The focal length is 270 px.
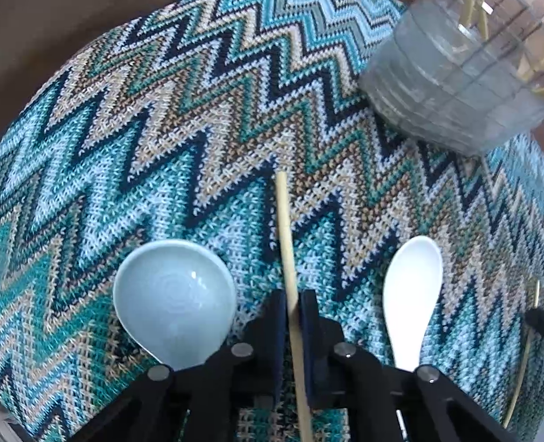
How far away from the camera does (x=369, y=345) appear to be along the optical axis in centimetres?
12.5

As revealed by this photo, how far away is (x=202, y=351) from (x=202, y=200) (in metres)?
0.070

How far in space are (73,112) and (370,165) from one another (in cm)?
19.0

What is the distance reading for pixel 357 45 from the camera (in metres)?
0.197

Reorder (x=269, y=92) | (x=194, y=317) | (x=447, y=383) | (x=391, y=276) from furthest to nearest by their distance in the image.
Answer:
(x=269, y=92), (x=391, y=276), (x=194, y=317), (x=447, y=383)

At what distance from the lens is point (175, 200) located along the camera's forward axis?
126mm

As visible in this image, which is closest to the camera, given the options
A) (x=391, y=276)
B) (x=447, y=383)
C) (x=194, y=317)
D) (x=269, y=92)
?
(x=447, y=383)

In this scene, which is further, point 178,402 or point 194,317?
point 194,317

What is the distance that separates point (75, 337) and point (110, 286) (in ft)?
0.112

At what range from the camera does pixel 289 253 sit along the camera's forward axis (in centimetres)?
12.7

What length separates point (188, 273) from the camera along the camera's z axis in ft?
0.325

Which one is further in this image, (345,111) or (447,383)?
(345,111)

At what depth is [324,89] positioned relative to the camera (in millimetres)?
168

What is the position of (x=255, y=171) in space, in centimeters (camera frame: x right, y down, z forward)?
(-0.9, -2.5, 14.0)

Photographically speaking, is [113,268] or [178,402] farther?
[113,268]

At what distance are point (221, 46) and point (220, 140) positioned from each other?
8.4 cm

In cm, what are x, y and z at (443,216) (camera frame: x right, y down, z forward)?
(11.8, -0.4, 16.1)

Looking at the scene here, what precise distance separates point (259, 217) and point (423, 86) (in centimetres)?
12.3

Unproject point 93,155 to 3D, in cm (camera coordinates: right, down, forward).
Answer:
(-9.8, -3.6, 12.2)

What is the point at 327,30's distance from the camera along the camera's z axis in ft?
0.640

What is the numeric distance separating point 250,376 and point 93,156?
0.433 feet

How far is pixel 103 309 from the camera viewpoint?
0.342 feet

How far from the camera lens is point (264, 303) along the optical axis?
0.398 feet
